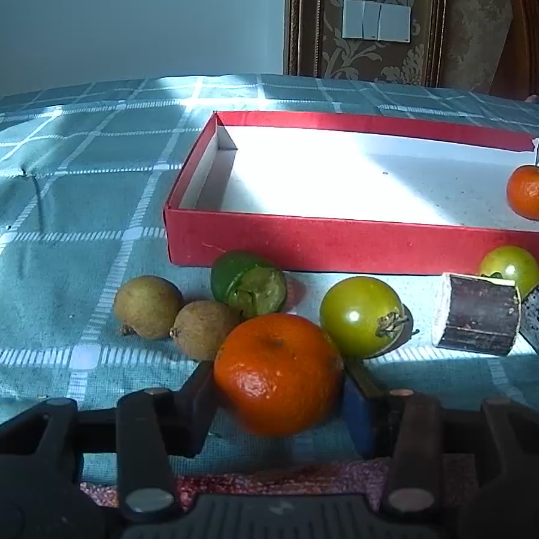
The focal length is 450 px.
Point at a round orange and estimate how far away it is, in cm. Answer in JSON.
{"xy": [278, 366], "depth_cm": 13.0}
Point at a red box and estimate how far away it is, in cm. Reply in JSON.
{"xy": [294, 188], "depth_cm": 31.5}
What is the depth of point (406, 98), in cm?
59.9
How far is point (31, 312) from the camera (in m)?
0.196
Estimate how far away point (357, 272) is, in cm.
23.1
